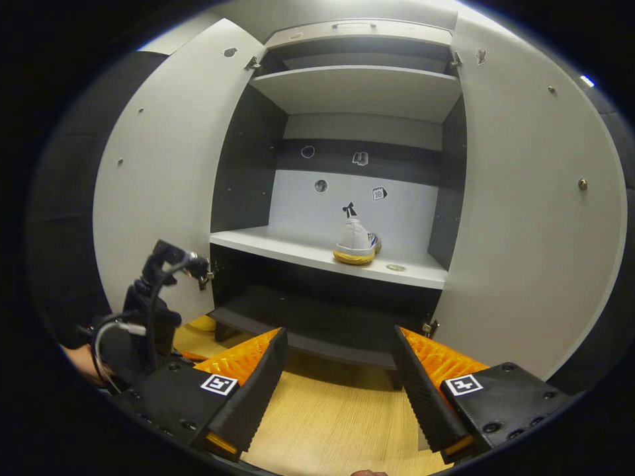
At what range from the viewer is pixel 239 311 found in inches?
17.26

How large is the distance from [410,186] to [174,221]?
1.817 feet

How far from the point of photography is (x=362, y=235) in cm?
31.8

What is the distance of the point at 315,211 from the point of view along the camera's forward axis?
599mm

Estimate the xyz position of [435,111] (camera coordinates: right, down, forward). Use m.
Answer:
(0.291, -0.381, 0.388)

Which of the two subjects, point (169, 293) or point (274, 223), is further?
point (274, 223)

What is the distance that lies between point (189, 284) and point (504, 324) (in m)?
0.488

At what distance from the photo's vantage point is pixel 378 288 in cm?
55.3

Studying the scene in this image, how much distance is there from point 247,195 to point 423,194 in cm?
46.5

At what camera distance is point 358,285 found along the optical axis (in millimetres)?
568

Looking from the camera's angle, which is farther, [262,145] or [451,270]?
[262,145]

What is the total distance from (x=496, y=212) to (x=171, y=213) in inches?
18.42

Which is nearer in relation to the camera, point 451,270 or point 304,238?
point 451,270

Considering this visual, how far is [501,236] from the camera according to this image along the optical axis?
5.92 inches

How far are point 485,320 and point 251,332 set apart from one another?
39.7 centimetres

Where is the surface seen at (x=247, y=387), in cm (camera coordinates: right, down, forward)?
(-3.3, 7.2, 6.6)

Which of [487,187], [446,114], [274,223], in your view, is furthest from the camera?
[274,223]

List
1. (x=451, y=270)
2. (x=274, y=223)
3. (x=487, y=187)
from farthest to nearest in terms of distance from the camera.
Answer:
(x=274, y=223) > (x=451, y=270) > (x=487, y=187)

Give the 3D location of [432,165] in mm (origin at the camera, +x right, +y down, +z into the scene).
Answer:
(307, -228, 480)

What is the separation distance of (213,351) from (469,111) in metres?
0.776

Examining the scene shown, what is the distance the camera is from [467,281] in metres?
0.206

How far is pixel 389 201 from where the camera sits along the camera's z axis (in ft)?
1.750

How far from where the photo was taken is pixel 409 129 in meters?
0.482
